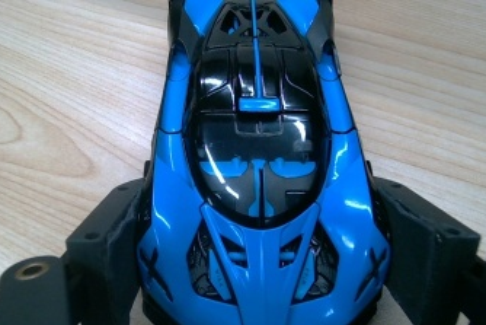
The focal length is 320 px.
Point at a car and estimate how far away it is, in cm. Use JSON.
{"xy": [262, 248], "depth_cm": 7.0}
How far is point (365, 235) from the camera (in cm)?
7.2
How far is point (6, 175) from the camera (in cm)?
11.9
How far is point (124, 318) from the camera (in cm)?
6.7
